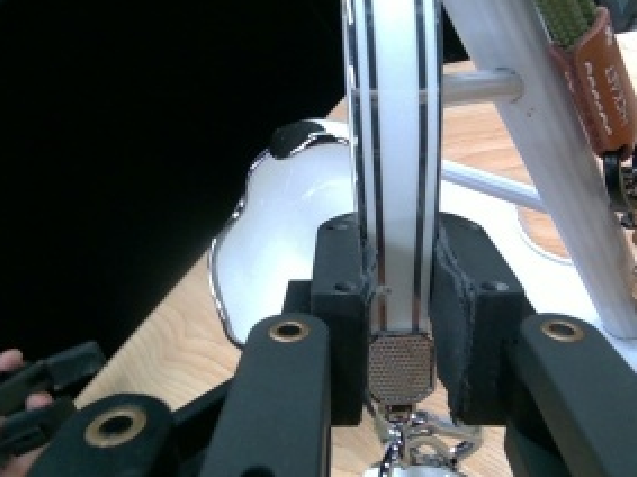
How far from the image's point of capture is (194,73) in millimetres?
931

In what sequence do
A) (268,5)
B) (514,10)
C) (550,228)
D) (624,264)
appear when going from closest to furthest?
(514,10) < (624,264) < (550,228) < (268,5)

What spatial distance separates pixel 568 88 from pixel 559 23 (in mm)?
21

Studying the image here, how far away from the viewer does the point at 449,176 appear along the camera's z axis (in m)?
0.171

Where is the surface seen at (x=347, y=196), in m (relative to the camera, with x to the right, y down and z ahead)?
(0.017, -0.024, 0.283)

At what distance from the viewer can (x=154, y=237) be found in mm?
949

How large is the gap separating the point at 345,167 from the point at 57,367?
0.287m

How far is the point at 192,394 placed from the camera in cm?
36.5

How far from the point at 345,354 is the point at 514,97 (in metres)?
0.087

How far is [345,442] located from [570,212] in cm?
16.6

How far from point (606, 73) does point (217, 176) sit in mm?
937

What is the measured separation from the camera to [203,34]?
36.46 inches

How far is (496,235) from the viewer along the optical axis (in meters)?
0.262

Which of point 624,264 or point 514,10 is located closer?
point 514,10

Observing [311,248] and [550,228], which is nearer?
[550,228]

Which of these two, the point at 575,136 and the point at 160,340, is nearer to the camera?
the point at 575,136

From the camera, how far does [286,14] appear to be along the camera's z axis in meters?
1.052

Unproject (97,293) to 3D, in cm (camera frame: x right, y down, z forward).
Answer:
(-39.7, 9.9, 92.0)

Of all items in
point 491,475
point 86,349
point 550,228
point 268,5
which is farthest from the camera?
point 268,5

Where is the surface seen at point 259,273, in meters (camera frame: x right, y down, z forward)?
(-0.035, 0.021, 0.302)

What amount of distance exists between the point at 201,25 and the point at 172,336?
678 millimetres

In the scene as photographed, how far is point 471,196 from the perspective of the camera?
0.967 ft

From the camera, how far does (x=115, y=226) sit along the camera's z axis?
0.902 metres
